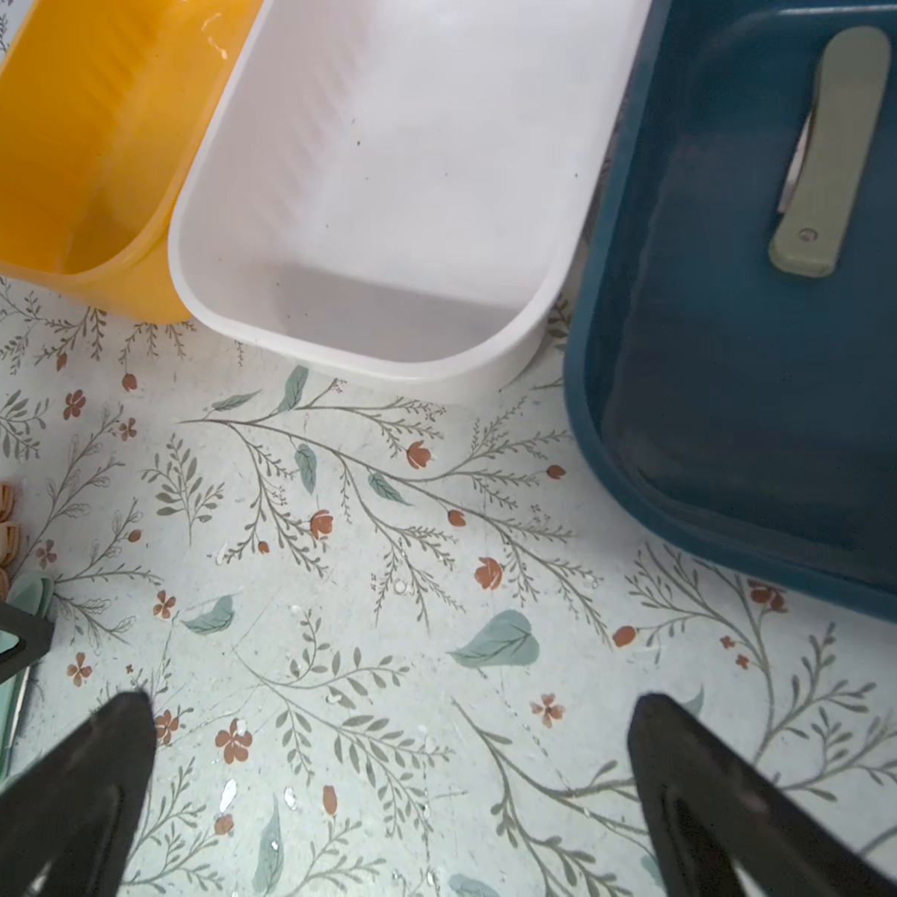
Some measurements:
[request] Tell me the horizontal and vertical moves to align the end effector with the blue box located at (x=845, y=466).
(1) 15.8 cm to the right, 0.1 cm up (2) 15.8 cm to the left, 0.1 cm up
[reply] 1
[request] Going 5.2 cm along the direction the fingers point: short of the blue box located at (x=845, y=466) still?
(1) Yes (2) No
[reply] 1
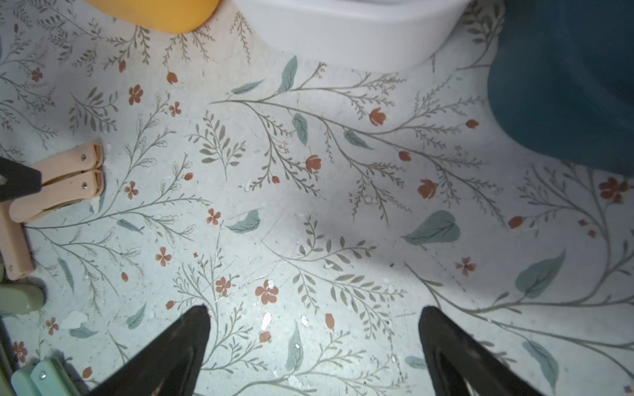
[request] Tell me the horizontal and vertical moves to align the end effector with the yellow box located at (x=154, y=14).
(1) 11.9 cm to the right, 12.5 cm up (2) 11.9 cm to the left, 12.5 cm down (3) 11.9 cm to the left, 12.5 cm up (4) 11.9 cm to the right, 12.5 cm down
[reply] 3
[request] Going 26 cm along the direction the fingers point: short of the yellow box located at (x=154, y=14) still?
(1) Yes (2) No
[reply] 2
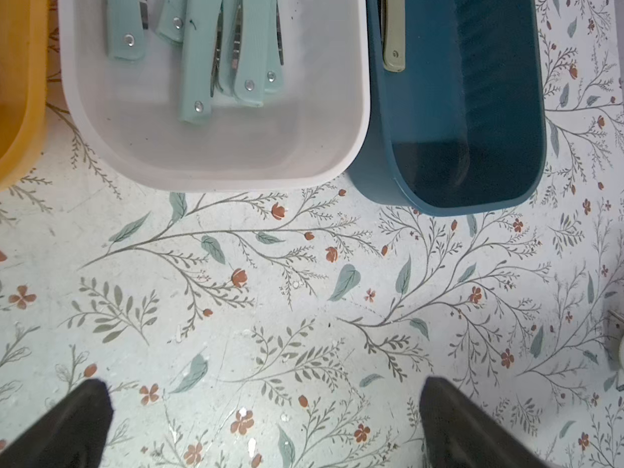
[request] Tell me the horizontal and vertical moves to align the end effector with the olive knife.
(1) 10.0 cm to the right, 10.1 cm up (2) 10.0 cm to the right, 10.1 cm down (3) 10.0 cm to the left, 10.1 cm down (4) 10.0 cm to the left, 10.1 cm up
[reply] 1
[request] Going 10 cm along the direction the fingers point: short of the olive knife still?
(1) Yes (2) No
[reply] 1
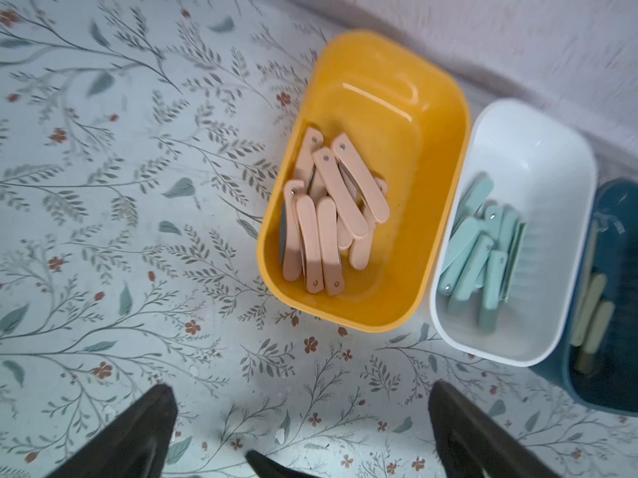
[request] Tell me the horizontal and vertical moves to align the end effector with the yellow box located at (x=361, y=47).
(1) 4.9 cm to the right, 12.6 cm up (2) 4.9 cm to the left, 12.6 cm down (3) 4.9 cm to the left, 12.6 cm up (4) 4.9 cm to the right, 12.6 cm down
[reply] 1
[request] Going 33 cm along the direction the fingers point: short of the pink knives located at (x=331, y=211) still?
(1) No (2) Yes
[reply] 1
